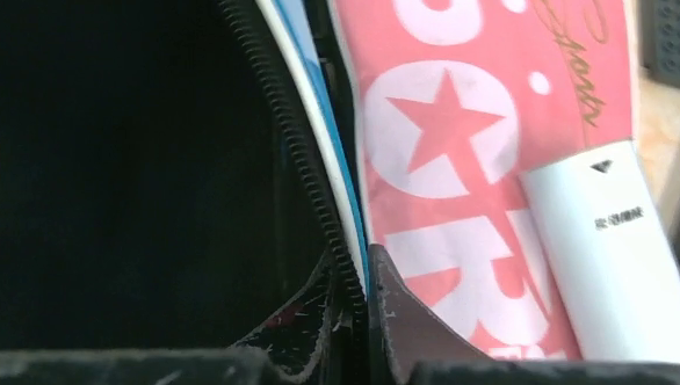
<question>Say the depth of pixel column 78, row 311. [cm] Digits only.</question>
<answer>26.3</answer>
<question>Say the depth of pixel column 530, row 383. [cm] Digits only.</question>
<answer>3.2</answer>
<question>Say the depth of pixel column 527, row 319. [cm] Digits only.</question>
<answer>29.0</answer>
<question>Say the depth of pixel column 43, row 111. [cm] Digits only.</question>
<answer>27.0</answer>
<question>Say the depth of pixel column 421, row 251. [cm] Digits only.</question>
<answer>29.3</answer>
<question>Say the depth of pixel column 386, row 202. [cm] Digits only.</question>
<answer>29.5</answer>
